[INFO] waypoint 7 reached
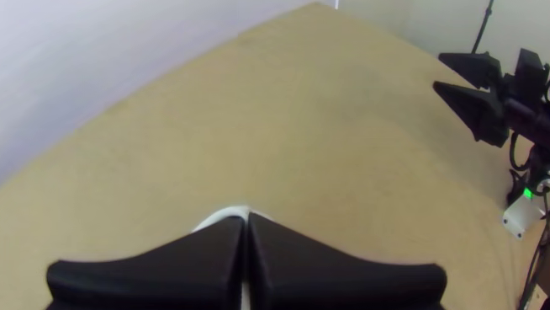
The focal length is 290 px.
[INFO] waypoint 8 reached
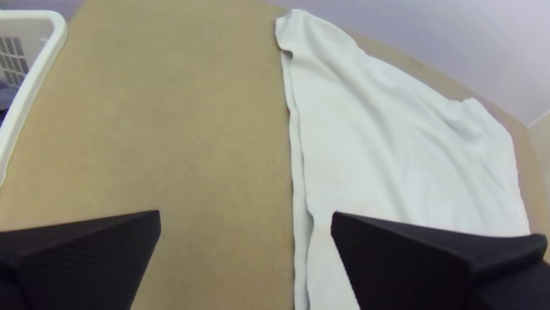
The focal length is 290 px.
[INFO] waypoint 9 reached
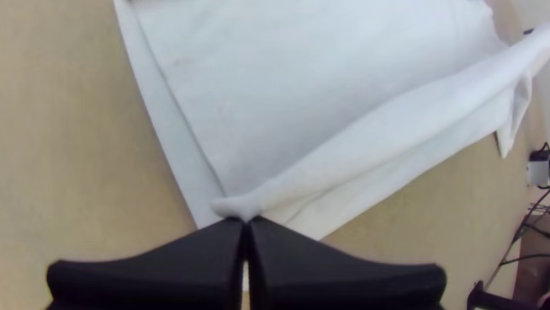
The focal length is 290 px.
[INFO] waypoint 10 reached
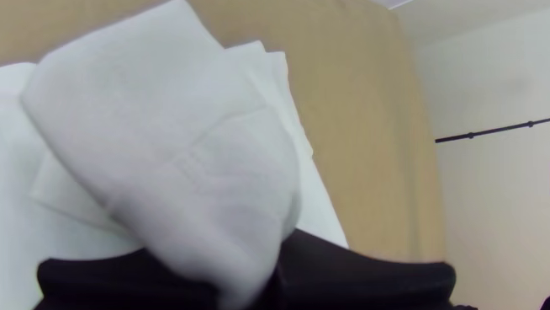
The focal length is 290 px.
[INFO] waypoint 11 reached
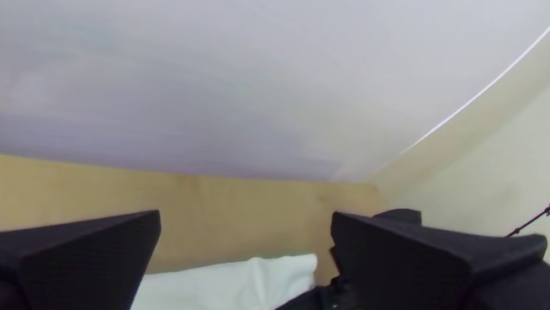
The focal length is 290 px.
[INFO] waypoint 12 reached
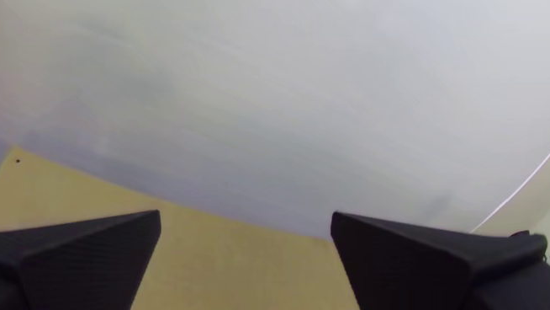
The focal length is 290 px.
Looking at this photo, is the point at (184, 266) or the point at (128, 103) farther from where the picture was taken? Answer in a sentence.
The point at (128, 103), it's more distant.
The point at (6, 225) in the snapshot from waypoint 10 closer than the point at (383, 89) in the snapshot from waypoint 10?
yes
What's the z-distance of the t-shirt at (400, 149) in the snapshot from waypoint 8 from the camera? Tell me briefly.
Roughly 368 millimeters from the viewpoint.
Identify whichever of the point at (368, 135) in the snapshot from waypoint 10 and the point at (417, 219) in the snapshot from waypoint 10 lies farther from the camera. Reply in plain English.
The point at (417, 219) in the snapshot from waypoint 10, by depth.
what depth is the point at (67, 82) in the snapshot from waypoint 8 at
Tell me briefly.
Roughly 254 millimeters from the viewpoint.
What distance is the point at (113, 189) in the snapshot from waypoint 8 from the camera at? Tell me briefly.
Close to 231 millimeters.
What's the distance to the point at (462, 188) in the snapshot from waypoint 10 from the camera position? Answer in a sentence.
It's 1664 millimeters away.
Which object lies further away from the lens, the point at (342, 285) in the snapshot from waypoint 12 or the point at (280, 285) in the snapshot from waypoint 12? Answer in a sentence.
The point at (342, 285) in the snapshot from waypoint 12 is the farther one.
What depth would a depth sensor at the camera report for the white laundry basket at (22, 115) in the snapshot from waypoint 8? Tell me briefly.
Close to 213 millimeters.
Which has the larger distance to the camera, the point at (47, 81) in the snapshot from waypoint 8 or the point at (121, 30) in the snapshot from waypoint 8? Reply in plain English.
Looks like the point at (121, 30) in the snapshot from waypoint 8.
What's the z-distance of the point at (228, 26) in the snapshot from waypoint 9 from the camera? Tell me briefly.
About 191 millimeters.
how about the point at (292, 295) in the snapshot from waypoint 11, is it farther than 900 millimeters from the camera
no
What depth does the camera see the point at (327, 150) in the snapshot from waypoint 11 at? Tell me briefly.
Depth: 829 millimeters.
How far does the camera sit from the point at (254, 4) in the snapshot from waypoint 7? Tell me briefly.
Around 753 millimeters.
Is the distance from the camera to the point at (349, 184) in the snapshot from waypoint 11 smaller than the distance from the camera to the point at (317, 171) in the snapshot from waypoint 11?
yes
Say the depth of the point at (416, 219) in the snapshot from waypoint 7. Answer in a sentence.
The depth is 364 millimeters.
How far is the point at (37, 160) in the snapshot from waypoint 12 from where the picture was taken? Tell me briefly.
342 millimeters or so.
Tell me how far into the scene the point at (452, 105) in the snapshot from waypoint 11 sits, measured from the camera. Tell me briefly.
885 millimeters.
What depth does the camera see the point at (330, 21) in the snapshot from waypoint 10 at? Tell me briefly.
Somewhere near 386 millimeters.
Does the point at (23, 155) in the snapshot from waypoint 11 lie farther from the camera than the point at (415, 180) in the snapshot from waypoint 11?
no
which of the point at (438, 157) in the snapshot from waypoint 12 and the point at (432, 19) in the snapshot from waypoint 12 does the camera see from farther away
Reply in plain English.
Looks like the point at (438, 157) in the snapshot from waypoint 12.
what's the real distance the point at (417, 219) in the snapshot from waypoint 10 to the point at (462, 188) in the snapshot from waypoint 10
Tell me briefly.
Looks like 1531 millimeters.
